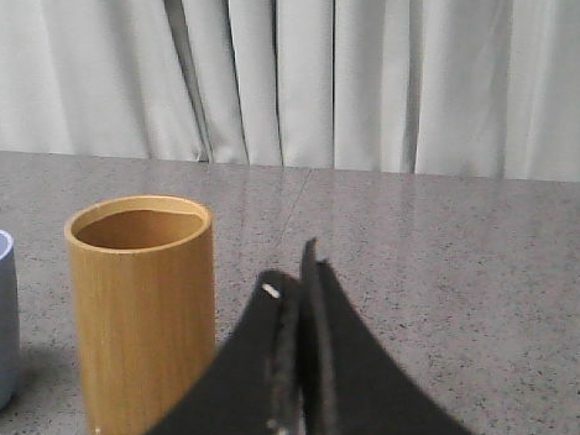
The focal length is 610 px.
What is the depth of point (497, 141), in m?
0.785
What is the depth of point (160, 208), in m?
0.386
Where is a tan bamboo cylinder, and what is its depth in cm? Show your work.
Position in the image: (145, 260)
Edge pixels: (77, 329), (212, 314)
Size in pixels = sqrt((212 - 77)**2 + (329 - 314)**2) = 136 px
Physical size ~ 7.4 cm
Distance = focal length * physical size / size in pixels = 610 * 7.4 / 136 = 33.2 cm
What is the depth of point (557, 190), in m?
0.746
